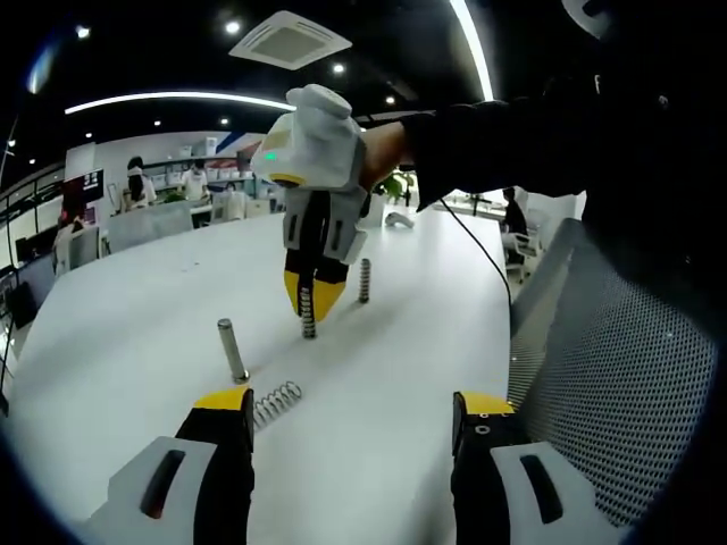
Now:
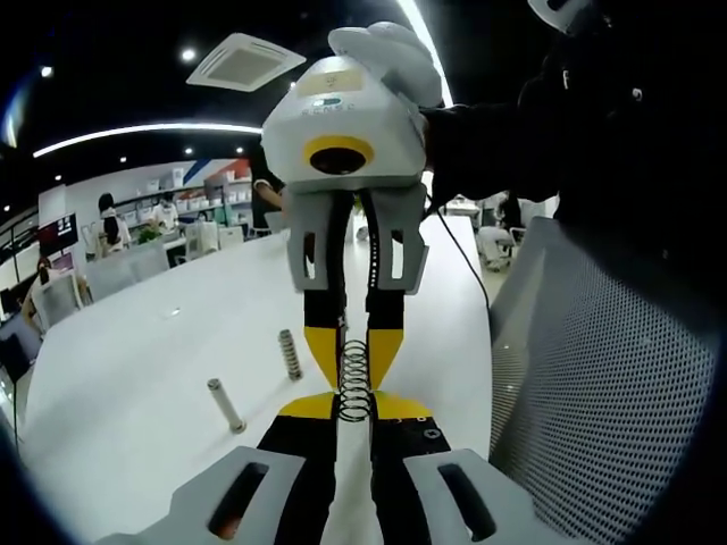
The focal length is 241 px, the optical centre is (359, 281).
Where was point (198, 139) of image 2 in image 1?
[235, 111]
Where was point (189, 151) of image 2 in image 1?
[224, 122]
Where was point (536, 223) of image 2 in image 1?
[565, 225]
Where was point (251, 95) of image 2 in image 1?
[294, 74]
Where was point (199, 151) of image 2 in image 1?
[235, 123]
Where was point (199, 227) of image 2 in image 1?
[227, 196]
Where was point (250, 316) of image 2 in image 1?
[270, 276]
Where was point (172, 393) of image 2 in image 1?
[176, 337]
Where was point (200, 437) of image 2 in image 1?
[197, 383]
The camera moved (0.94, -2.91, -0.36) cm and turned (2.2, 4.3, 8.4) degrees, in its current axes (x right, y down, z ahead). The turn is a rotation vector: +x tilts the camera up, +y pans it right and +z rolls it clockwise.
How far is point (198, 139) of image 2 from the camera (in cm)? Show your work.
Match in image 1: (235, 111)
Lens distortion: too large to triangulate
Depth by eye ≈ 323.5 cm
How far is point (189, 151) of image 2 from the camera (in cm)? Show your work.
Match in image 1: (224, 122)
Lens distortion: too large to triangulate
Depth by eye ≈ 319.1 cm
